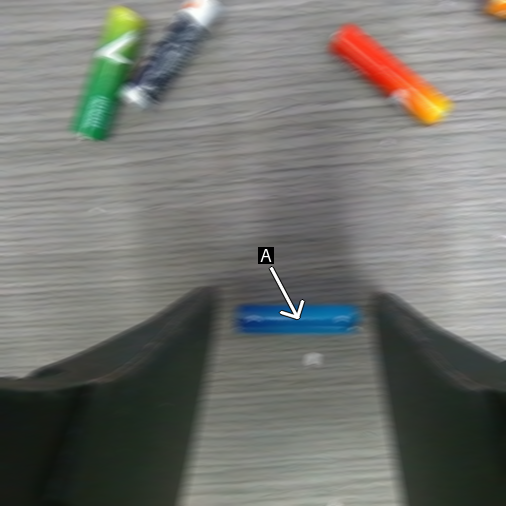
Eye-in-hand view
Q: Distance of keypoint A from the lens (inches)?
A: 5.6 in
